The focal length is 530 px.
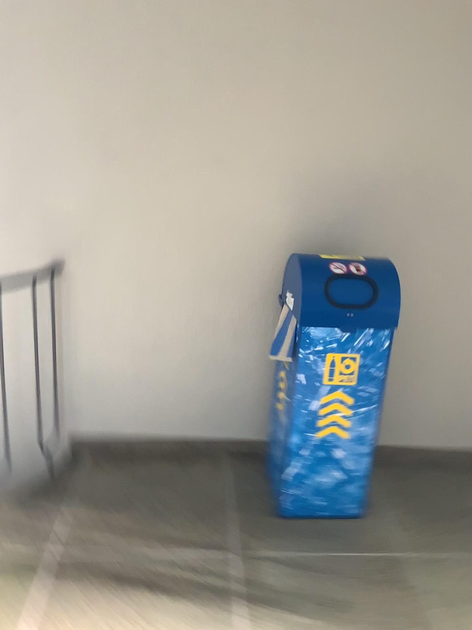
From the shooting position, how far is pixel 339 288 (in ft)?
6.41

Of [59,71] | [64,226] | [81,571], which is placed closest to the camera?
[81,571]

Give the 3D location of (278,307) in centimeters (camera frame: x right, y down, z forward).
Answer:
(19, -3, 244)

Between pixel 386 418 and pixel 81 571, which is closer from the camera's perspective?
pixel 81 571

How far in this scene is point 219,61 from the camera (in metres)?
2.14

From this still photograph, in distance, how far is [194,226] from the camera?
2.33 m

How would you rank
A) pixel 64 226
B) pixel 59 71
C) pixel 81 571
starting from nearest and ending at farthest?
1. pixel 81 571
2. pixel 59 71
3. pixel 64 226

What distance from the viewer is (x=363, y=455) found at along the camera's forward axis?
2.13 metres

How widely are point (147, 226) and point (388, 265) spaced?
104cm

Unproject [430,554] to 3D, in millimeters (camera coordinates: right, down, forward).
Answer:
(747, 929, 2033)

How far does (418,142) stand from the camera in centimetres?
229

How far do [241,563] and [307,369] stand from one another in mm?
754

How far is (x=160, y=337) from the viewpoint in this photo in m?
2.46

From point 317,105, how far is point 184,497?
1.77 m

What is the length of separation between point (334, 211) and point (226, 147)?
55cm

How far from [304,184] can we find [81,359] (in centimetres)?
130

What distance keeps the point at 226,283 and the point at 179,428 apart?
0.77 metres

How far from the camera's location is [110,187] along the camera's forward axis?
225 centimetres

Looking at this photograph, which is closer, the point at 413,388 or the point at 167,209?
the point at 167,209

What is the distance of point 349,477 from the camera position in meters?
2.17

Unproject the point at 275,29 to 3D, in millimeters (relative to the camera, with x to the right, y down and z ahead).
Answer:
(154, -1141, 2119)

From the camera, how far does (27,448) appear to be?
2.56m
